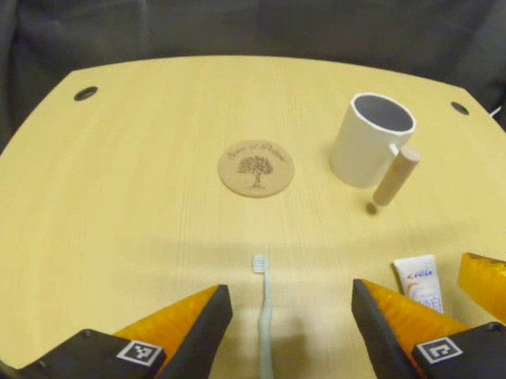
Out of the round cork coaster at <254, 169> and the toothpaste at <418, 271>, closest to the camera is the toothpaste.
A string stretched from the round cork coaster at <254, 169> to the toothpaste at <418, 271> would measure 233 mm.
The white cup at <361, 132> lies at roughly 270 mm from the camera.
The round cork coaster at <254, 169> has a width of 94 mm.
